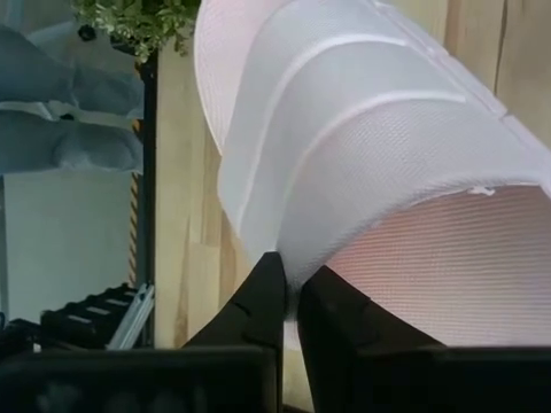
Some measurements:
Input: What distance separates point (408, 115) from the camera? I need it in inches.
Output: about 3.6 in
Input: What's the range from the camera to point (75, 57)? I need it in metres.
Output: about 1.560 m
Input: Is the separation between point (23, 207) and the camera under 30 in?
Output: no
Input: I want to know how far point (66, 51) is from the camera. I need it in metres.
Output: about 1.555 m
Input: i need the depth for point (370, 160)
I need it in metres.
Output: about 0.087 m
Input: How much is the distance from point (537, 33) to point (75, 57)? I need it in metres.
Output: about 1.722 m
